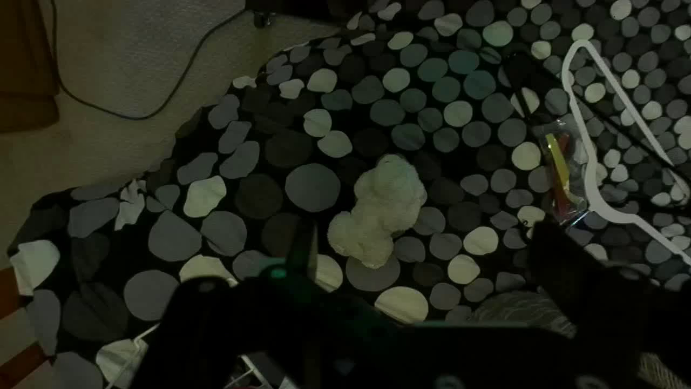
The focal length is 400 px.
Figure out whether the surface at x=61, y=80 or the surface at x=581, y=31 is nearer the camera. the surface at x=581, y=31
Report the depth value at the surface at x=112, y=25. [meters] ~1.33 m
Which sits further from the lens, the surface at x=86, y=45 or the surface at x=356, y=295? the surface at x=86, y=45
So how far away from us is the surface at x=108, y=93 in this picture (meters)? ~1.37 m
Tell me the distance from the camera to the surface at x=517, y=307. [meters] ~0.59 m
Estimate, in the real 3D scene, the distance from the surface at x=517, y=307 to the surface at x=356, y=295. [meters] ~0.25 m
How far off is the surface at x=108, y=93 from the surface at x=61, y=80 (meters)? ~0.17 m
